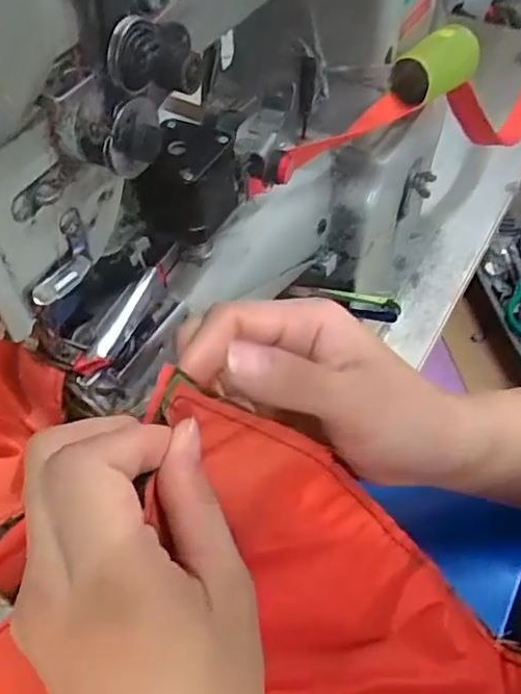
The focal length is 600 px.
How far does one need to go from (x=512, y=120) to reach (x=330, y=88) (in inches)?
9.76

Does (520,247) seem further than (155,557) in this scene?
Yes

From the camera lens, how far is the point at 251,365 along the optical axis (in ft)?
0.706

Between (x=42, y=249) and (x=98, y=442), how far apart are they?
98 millimetres

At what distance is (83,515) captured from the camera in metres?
0.163

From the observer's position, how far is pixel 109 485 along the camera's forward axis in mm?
167

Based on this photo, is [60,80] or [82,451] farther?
[60,80]

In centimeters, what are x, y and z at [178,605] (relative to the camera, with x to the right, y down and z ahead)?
(-2.3, 7.2, 16.5)

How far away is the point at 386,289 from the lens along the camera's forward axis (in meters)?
0.589

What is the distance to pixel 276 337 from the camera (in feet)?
0.812

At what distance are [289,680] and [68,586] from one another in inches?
7.69

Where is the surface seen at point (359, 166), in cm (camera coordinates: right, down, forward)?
(7.5, -13.7, 46.1)

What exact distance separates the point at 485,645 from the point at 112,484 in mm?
272

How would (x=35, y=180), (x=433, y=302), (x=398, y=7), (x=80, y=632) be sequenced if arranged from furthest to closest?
(x=433, y=302) → (x=398, y=7) → (x=35, y=180) → (x=80, y=632)

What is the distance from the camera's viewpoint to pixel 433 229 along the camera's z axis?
0.650m

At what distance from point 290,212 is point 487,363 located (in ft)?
1.744

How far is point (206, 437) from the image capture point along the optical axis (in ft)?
0.729

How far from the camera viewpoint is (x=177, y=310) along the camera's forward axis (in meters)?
0.357

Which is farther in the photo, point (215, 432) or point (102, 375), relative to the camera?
point (102, 375)

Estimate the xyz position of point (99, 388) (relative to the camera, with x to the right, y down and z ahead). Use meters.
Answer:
(-0.087, 0.022, 0.320)

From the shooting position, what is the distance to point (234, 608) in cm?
18.9

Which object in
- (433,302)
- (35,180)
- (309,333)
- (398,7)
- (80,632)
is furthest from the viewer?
(433,302)

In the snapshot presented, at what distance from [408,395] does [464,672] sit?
0.597ft
